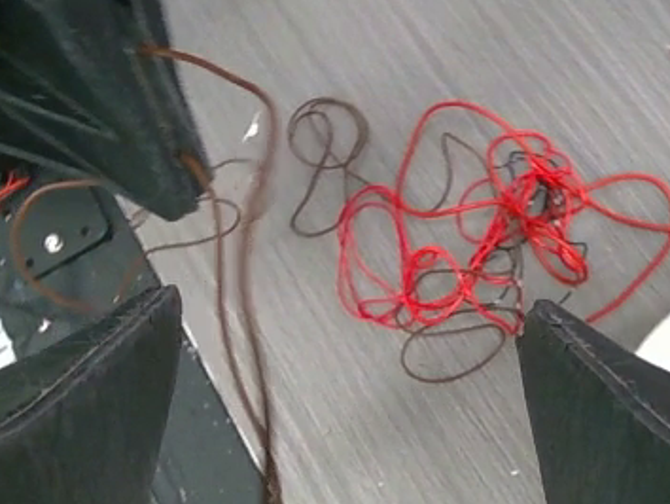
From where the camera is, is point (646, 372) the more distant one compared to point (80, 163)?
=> no
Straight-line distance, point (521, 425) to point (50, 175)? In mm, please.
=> 339
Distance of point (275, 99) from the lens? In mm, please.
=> 495
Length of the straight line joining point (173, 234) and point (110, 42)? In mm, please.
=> 318
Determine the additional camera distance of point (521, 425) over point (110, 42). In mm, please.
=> 263
